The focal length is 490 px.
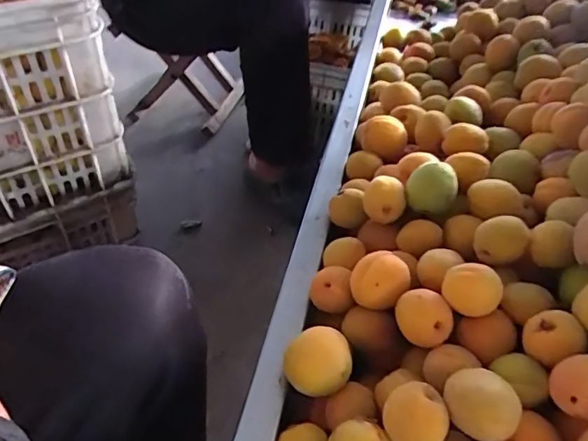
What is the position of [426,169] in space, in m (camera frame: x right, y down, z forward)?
(0.109, -0.042, 0.402)

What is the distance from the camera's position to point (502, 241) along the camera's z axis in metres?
0.354

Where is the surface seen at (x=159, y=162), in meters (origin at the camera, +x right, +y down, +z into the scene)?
(-0.334, -0.143, 1.212)

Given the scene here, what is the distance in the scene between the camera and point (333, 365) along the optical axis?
316 mm

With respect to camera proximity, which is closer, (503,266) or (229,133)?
(503,266)

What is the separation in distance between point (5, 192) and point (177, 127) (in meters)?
0.629

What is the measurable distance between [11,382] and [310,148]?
633 millimetres

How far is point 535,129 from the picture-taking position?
0.474 meters

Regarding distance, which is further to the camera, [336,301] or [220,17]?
[220,17]

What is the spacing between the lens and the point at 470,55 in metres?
0.674

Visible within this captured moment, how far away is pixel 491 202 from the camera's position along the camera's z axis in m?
0.411

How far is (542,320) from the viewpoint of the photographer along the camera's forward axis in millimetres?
307

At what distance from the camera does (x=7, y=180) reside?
59.6cm

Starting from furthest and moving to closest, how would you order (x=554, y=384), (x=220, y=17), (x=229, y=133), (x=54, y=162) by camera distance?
(x=229, y=133), (x=220, y=17), (x=54, y=162), (x=554, y=384)

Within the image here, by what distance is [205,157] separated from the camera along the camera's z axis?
1.140 m

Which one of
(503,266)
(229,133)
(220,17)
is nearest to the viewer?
(503,266)

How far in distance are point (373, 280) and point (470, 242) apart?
86 mm

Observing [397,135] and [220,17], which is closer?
[397,135]

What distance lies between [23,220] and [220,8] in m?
0.463

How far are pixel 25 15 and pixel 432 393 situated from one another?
0.492 m

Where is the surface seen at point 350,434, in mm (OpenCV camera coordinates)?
(33, 125, 286)

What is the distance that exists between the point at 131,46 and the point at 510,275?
1.231 m

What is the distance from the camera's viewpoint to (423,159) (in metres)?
0.423
